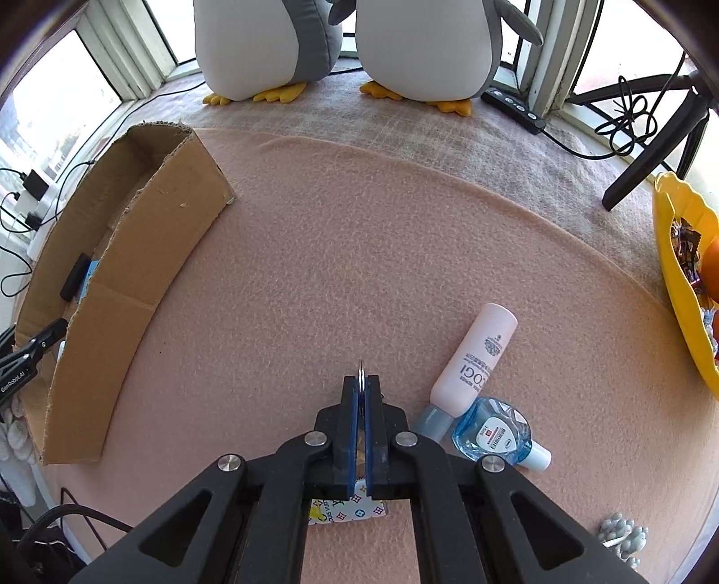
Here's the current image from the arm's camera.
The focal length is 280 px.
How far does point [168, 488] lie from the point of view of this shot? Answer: 12.0 cm
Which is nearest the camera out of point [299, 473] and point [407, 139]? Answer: Point [299, 473]
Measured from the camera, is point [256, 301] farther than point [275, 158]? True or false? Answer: False
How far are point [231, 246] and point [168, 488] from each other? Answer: 16.7 cm
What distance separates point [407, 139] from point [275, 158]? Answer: 10.2 cm
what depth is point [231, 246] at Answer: 16.2 cm
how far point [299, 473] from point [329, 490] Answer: 1.0 cm
